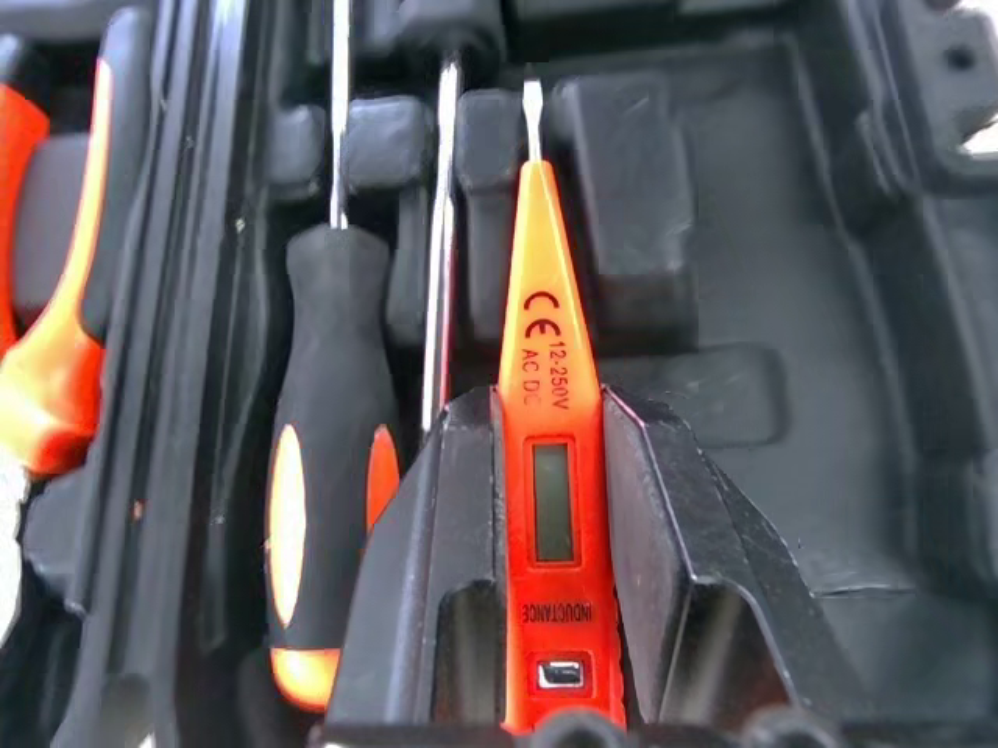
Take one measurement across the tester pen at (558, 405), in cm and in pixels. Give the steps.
Real size ≈ 1.5 cm
Opposite edges: (503, 407), (601, 404)
Apparent size = √((601 − 503)² + (407 − 404)²) = 98 px
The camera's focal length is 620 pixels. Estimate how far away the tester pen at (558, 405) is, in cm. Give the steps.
Depth = focal length × real size ÷ apparent size = 620 × 1.5 ÷ 98 = 9.5 cm
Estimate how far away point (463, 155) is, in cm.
11.8
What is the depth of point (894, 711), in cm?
9.7
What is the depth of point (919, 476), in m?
0.105
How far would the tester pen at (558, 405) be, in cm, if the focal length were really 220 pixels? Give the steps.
Depth = focal length × real size ÷ apparent size = 220 × 1.5 ÷ 98 = 3.4 cm
